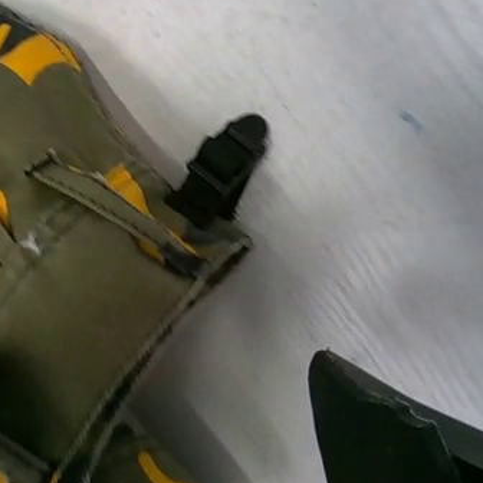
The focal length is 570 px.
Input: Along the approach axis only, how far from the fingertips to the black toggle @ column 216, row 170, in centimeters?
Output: 6.6
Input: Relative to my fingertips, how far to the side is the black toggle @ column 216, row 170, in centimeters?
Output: right: 2.0
